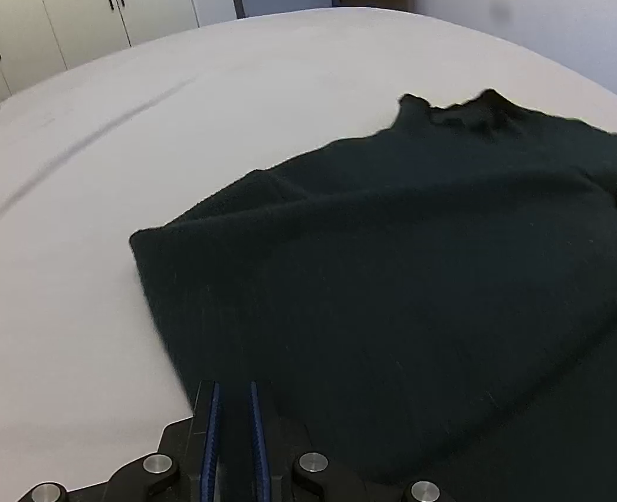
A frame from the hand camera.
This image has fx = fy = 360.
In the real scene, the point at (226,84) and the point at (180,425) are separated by 45cm, point to point.
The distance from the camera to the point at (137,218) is 23cm.
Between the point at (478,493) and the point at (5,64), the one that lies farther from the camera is the point at (5,64).
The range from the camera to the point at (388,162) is 22cm.
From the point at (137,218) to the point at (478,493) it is 24cm.
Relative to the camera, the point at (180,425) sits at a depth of 8cm.
